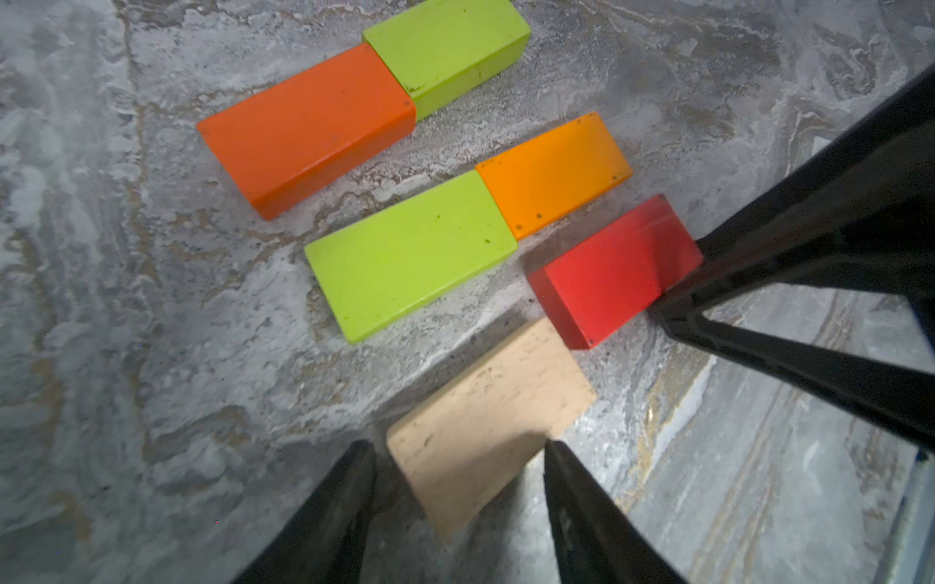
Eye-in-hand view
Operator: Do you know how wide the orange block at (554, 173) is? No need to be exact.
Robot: around 0.03 meters
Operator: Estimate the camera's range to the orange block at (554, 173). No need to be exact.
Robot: around 0.11 meters
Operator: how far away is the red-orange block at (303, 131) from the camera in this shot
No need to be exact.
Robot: around 0.10 meters
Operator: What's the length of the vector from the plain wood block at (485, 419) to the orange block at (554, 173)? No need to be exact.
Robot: around 0.08 meters
